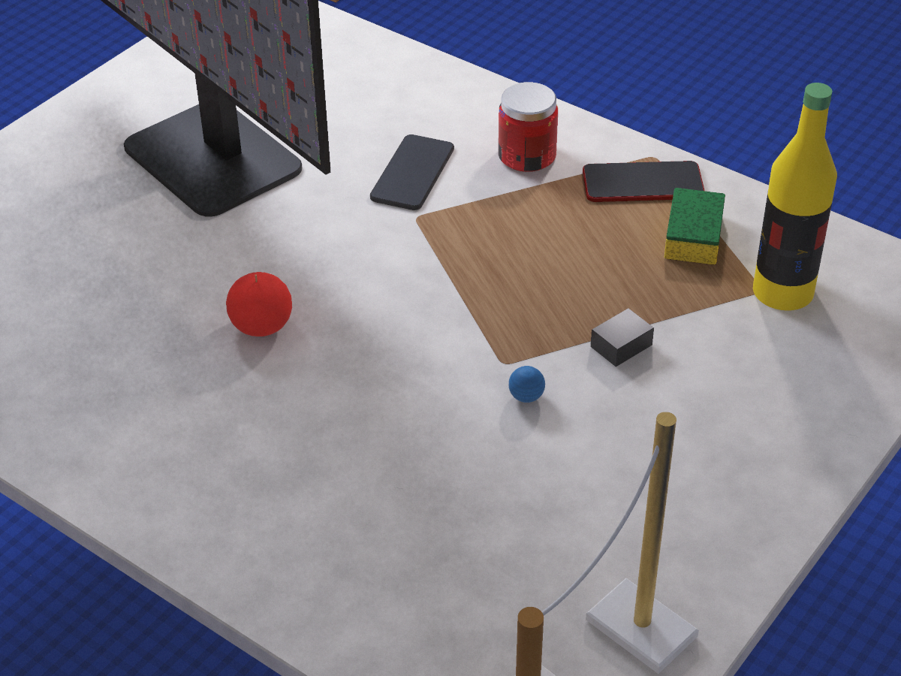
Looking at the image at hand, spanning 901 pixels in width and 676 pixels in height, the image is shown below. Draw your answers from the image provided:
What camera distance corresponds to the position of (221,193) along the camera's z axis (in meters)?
2.184

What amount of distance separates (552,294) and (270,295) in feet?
1.164

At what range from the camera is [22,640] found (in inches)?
98.93

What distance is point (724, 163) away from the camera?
132.57 inches

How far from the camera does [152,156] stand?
224.4 cm

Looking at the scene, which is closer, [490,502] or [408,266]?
[490,502]

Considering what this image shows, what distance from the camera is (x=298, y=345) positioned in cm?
198.4

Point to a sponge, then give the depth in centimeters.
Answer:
(694, 226), 208.0 centimeters

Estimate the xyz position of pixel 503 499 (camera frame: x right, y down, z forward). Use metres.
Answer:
(0.058, 0.177, 1.803)

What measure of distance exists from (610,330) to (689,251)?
19.3cm

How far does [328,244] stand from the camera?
2121 mm

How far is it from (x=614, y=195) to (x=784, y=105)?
146.1 cm

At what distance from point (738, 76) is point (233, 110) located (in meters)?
1.696

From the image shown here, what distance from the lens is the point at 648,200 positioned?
217.8cm

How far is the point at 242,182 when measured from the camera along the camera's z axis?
2200 mm

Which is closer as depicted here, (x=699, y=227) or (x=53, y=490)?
(x=53, y=490)

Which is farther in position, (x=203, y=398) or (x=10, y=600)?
(x=10, y=600)

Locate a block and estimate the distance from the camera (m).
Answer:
(622, 337), 1.946 m

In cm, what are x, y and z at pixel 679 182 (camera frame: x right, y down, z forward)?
(30.6, -20.8, 219.4)
